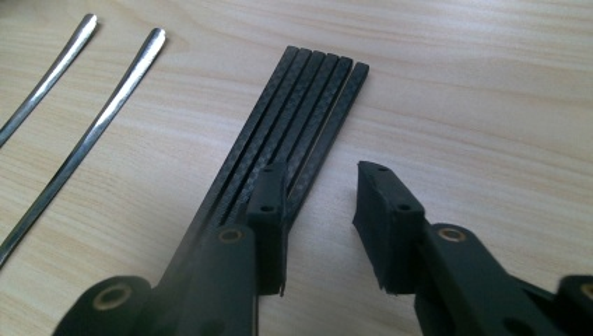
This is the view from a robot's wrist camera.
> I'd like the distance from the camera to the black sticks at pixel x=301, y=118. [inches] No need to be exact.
Its depth is about 5 in.
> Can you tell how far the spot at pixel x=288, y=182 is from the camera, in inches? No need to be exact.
The depth is 5 in.
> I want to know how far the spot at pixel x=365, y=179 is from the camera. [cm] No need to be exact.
Looks like 9 cm.
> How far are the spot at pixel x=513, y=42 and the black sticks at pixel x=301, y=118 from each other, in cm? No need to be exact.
That's roughly 10 cm.
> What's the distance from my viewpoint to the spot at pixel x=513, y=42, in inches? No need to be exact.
I'd say 5 in.
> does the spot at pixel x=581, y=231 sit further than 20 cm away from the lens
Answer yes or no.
no
